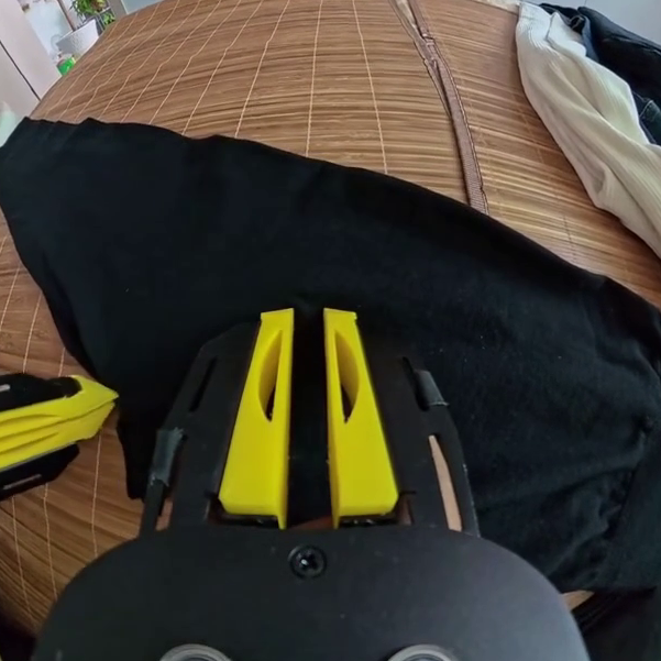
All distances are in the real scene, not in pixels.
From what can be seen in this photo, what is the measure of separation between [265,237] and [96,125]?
15.75 inches

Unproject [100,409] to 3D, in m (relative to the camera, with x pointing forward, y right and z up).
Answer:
(0.187, -0.172, -0.060)

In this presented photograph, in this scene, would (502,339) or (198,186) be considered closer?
(502,339)

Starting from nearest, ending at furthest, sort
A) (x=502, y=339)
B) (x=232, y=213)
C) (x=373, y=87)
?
(x=502, y=339)
(x=232, y=213)
(x=373, y=87)

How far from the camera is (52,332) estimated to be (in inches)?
9.39

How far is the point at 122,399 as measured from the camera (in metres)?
0.206

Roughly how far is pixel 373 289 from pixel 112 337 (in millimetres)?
214

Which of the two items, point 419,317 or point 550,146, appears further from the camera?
point 550,146

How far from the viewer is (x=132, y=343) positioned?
21.4 centimetres

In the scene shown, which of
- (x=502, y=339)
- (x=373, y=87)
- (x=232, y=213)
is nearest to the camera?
(x=502, y=339)

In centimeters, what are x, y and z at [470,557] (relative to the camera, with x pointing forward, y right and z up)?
(4.5, 2.7, -4.2)

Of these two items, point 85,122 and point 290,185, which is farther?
point 85,122

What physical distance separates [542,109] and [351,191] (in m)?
0.323

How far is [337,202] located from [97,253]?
238 mm

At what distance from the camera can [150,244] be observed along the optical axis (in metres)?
0.245

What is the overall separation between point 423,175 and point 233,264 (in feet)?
0.645

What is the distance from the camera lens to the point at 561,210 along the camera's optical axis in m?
0.254

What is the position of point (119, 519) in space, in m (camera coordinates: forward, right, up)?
(0.186, -0.171, -0.155)

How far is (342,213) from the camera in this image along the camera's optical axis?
0.240 metres

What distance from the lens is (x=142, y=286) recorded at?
0.230m

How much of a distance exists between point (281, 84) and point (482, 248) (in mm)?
345

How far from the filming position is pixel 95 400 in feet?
0.590

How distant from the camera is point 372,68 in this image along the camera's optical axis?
1.108ft
